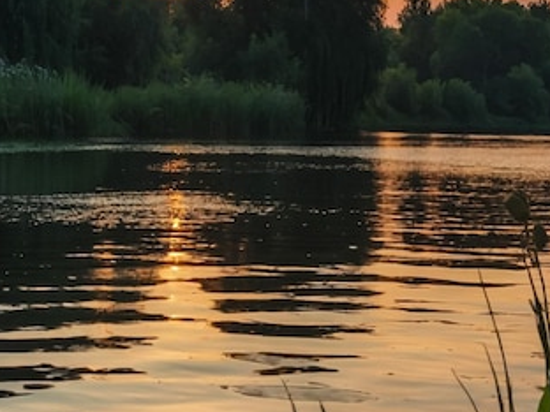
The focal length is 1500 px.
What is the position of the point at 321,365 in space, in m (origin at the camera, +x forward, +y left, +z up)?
(6.81, -0.21, -0.73)

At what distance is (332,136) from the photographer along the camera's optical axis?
55.0 metres

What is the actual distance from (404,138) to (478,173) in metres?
33.8

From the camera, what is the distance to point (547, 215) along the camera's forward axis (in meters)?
16.6

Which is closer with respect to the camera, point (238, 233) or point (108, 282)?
point (108, 282)

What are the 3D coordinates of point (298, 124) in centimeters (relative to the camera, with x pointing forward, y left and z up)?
(4987, -79, 272)

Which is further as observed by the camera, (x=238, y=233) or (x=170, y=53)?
(x=170, y=53)

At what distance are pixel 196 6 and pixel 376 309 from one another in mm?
70546

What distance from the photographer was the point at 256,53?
207ft

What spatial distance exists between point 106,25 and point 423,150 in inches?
535

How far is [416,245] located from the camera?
13.4 metres

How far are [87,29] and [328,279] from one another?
4140 cm

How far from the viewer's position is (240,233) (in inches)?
564

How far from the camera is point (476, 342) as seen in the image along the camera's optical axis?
7.52 metres

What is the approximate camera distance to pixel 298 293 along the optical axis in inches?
383

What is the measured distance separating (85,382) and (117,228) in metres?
8.30

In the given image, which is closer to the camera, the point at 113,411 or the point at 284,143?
the point at 113,411

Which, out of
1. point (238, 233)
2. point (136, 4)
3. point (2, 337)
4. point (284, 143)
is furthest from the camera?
point (136, 4)

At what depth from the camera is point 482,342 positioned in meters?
7.53

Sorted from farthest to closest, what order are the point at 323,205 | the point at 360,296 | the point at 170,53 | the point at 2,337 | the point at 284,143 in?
1. the point at 170,53
2. the point at 284,143
3. the point at 323,205
4. the point at 360,296
5. the point at 2,337

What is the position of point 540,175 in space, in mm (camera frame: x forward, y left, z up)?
(27418, -4895, 573)

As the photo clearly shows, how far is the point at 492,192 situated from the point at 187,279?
39.0 ft

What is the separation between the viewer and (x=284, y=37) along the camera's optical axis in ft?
209
